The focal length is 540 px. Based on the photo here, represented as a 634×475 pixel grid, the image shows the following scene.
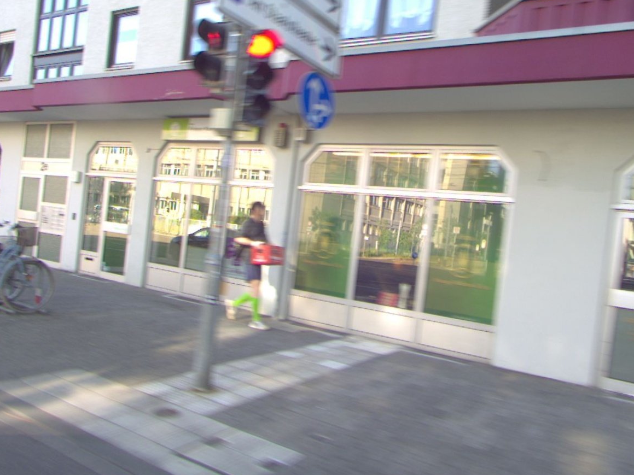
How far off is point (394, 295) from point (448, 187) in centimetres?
177

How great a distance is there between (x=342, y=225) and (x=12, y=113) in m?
8.92

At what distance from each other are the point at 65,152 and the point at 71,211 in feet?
4.53

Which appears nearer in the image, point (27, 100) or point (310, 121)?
point (310, 121)

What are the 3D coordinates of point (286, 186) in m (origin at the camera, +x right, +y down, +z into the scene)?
(-0.52, -0.83, 9.29)

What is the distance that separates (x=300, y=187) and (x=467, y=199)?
289 centimetres

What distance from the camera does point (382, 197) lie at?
338 inches

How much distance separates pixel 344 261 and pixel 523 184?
295 centimetres

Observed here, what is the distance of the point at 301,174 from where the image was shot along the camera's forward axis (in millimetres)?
9167

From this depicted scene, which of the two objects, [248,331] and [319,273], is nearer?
[248,331]

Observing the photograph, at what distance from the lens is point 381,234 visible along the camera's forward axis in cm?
871

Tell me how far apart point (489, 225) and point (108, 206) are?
827cm

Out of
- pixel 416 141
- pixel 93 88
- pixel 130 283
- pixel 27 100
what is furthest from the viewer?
pixel 27 100

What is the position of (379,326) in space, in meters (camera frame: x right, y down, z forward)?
(0.97, 1.32, 8.24)

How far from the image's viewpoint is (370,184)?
28.0 feet

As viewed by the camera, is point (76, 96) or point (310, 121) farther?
point (76, 96)

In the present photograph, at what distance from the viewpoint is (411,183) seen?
26.7 ft

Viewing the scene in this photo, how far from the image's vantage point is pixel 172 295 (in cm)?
1052

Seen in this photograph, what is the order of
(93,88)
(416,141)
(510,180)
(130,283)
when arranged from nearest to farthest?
(510,180) < (416,141) < (93,88) < (130,283)

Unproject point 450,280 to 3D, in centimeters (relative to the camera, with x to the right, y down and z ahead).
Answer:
(192, 60, 768)

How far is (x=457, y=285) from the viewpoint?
301 inches

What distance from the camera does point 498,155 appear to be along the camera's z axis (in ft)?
24.4

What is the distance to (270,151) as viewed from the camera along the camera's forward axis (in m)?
9.51
